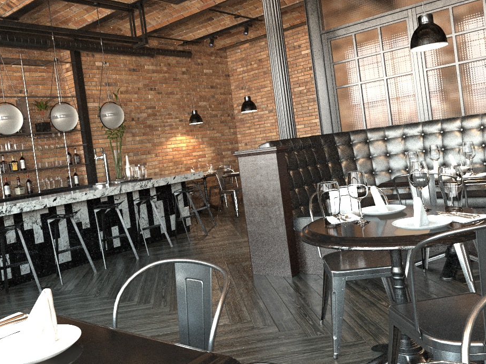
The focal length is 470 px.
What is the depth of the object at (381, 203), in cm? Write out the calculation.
Edge pixels: (361, 208), (405, 208)
Real size ≈ 22.3 cm
Apparent size = 405 − 361 = 44 px
Depth = focal length × real size ÷ apparent size = 470 × 22.3 ÷ 44 = 238.2 cm
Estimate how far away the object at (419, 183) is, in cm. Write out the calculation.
Edge pixels: (425, 162), (422, 203)
Real size ≈ 20.4 cm
Apparent size = √((425 − 422)² + (203 − 162)²) = 41 px
Depth = focal length × real size ÷ apparent size = 470 × 20.4 ÷ 41 = 233.9 cm
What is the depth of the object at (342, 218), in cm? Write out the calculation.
Edge pixels: (326, 220), (358, 216)
Real size ≈ 16.1 cm
Apparent size = √((358 − 326)² + (220 − 216)²) = 32 px
Depth = focal length × real size ÷ apparent size = 470 × 16.1 ÷ 32 = 236.5 cm
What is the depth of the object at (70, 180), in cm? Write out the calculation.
Edge pixels: (69, 174), (71, 187)
Real size ≈ 21.3 cm
Apparent size = √((71 − 69)² + (187 − 174)²) = 13 px
Depth = focal length × real size ÷ apparent size = 470 × 21.3 ÷ 13 = 770.1 cm
